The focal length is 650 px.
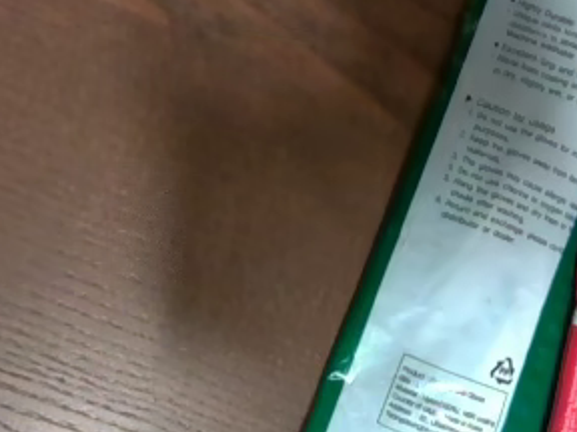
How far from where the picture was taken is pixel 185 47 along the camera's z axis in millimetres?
200

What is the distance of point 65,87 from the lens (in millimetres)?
196

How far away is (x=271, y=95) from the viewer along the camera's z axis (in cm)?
20.1

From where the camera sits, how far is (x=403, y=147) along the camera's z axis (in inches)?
8.04

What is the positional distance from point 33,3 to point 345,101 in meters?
0.10

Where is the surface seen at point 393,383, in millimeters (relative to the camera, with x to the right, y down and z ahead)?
(31, 50, 189)

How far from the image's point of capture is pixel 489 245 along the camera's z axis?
190 millimetres

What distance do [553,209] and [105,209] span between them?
0.13m

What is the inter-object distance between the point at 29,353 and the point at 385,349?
0.10m

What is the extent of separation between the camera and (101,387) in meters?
0.19

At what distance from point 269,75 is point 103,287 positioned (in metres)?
0.08

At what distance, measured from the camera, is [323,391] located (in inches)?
7.64

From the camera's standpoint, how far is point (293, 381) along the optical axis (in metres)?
0.20

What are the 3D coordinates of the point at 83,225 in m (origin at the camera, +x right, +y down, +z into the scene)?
(-0.060, 0.003, 0.194)

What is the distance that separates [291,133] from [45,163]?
7.3 centimetres

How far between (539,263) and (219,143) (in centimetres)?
10.2

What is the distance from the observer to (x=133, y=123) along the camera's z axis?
0.648 ft

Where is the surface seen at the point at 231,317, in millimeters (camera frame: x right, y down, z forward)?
(-17, 31, 196)
